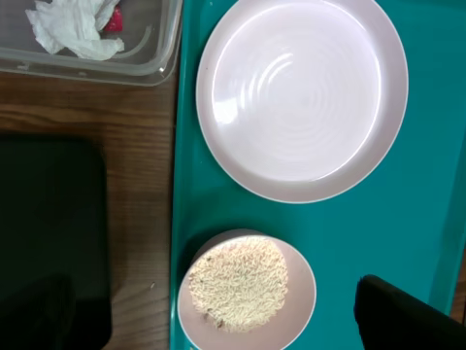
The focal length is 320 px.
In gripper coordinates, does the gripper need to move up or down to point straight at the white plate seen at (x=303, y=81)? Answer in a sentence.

In the end effector's frame, the vertical direction toward the white plate seen at (x=303, y=81) is up.

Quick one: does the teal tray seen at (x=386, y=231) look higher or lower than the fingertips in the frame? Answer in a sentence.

The teal tray seen at (x=386, y=231) is higher in the frame.

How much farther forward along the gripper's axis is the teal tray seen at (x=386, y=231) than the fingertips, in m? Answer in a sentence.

For the fingertips to be even with the teal tray seen at (x=386, y=231), the arm must advance 0.196 metres.

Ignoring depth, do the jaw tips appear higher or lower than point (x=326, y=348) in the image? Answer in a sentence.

In the image, the jaw tips appear higher than point (x=326, y=348).

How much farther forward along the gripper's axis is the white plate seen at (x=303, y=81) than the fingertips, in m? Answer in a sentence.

For the fingertips to be even with the white plate seen at (x=303, y=81), the arm must advance 0.213 metres.

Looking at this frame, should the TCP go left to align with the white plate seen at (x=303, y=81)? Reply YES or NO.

NO

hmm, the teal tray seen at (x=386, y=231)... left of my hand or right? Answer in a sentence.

With the gripper as reference, the teal tray seen at (x=386, y=231) sits to the right.

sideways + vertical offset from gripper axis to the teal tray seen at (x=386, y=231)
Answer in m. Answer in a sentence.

To line the gripper up with the teal tray seen at (x=386, y=231) in its own frame, it should move 0.176 metres to the right and 0.123 metres down.

